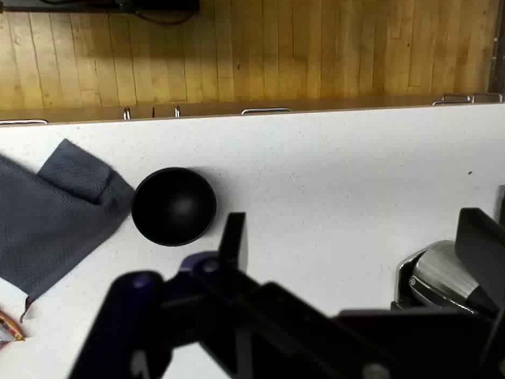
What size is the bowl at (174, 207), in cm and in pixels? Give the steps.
Real size ≈ 12.1 cm
Edges: (132, 206), (216, 206)
Size in the image = 216 - 132 = 84 px
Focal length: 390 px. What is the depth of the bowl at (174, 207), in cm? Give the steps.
Distance = focal length * real size / size in the image = 390 * 12.1 / 84 = 56.2 cm
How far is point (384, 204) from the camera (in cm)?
75.3
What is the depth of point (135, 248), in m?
0.634
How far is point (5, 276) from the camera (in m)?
0.585
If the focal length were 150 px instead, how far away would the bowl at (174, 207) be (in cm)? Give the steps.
Distance = focal length * real size / size in the image = 150 * 12.1 / 84 = 21.6 cm
